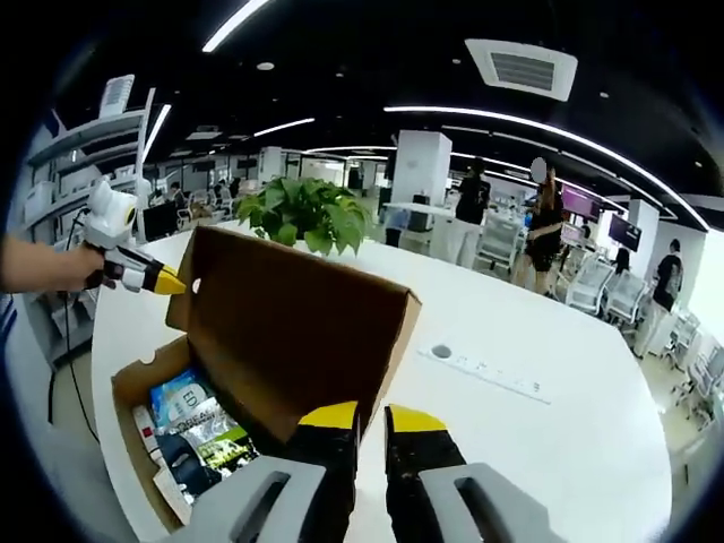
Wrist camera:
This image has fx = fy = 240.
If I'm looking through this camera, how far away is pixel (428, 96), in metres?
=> 2.89
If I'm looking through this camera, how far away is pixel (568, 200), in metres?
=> 2.06
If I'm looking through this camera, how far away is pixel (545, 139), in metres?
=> 3.16
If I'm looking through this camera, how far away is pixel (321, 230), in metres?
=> 0.58
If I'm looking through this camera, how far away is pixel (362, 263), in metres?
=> 0.87
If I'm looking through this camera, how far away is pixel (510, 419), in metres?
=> 0.30
